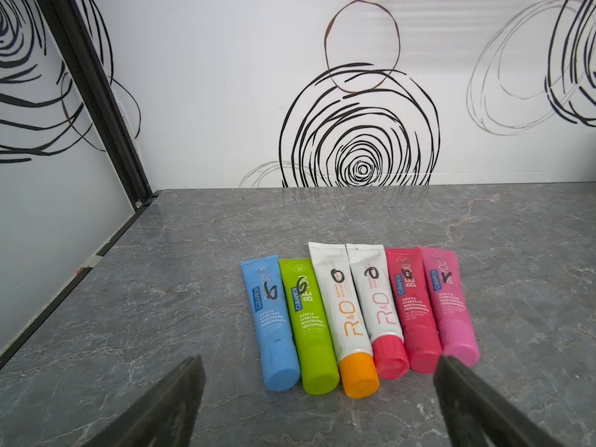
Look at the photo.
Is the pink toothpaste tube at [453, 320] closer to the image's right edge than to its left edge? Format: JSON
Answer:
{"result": "yes"}
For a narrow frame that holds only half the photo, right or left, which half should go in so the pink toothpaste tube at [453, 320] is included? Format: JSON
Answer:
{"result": "right"}
